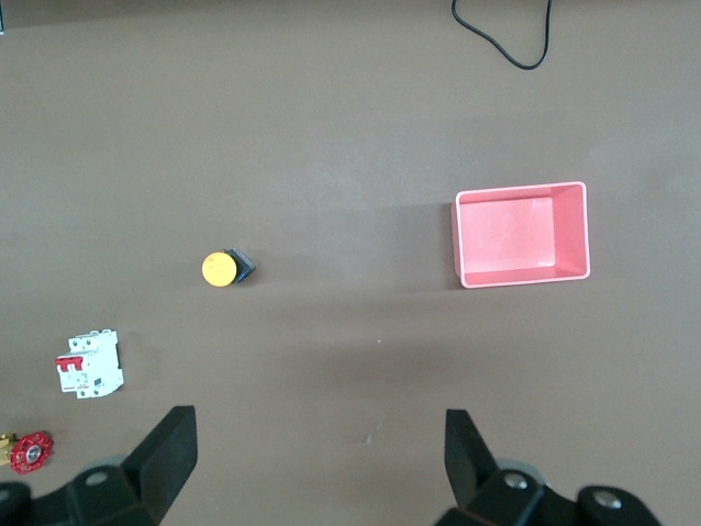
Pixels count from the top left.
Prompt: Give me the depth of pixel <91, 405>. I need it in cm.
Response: 58.0

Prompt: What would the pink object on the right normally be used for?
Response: Holding or storing small items

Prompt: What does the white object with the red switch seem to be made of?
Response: It seems to be made mostly of hard plastic.

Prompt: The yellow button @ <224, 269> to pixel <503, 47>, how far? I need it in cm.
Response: 43.5

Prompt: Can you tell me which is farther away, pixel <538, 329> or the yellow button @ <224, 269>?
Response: pixel <538, 329>

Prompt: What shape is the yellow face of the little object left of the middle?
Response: The yellow face is round, like a disc.

